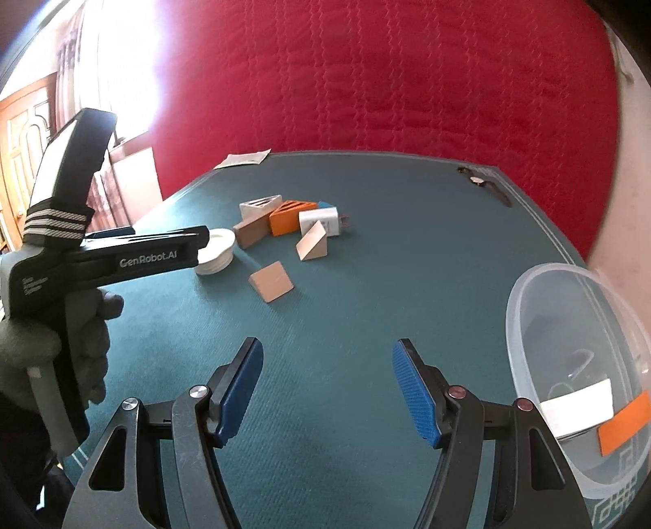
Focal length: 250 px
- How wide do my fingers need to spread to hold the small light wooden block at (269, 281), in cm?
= 3.1
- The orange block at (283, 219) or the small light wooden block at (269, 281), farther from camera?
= orange block
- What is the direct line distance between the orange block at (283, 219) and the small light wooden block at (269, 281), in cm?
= 10.0
